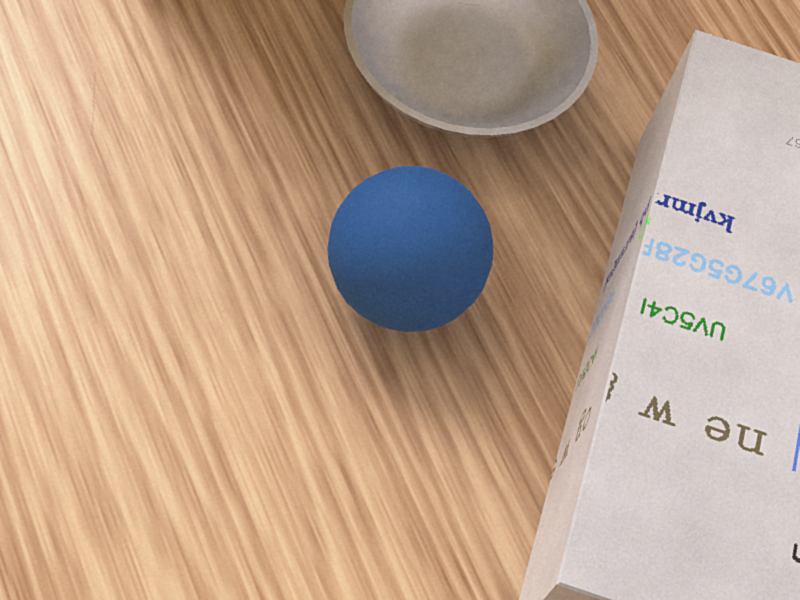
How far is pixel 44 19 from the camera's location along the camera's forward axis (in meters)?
0.511

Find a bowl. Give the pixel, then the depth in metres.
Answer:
(474,60), 0.524 metres

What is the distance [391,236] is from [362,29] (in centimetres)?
12.1

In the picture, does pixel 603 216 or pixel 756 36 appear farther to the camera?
pixel 756 36

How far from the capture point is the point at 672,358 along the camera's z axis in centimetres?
39.9

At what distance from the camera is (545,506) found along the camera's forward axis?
439mm

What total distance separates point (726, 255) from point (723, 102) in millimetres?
60

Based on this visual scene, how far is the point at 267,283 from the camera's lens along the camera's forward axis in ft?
1.543

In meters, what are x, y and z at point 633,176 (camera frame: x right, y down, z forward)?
(0.089, -0.047, 0.501)

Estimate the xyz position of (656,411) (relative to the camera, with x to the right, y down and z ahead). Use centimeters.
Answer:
(7.6, 3.3, 39.0)

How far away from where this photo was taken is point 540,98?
51.3 centimetres

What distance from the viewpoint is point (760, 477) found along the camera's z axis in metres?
0.384

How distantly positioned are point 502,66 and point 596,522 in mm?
218

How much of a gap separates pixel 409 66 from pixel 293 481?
0.579ft

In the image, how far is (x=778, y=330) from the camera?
40.8cm

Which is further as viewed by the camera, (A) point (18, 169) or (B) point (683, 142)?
(A) point (18, 169)

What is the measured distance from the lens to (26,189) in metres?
0.476

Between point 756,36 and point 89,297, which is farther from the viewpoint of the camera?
point 756,36
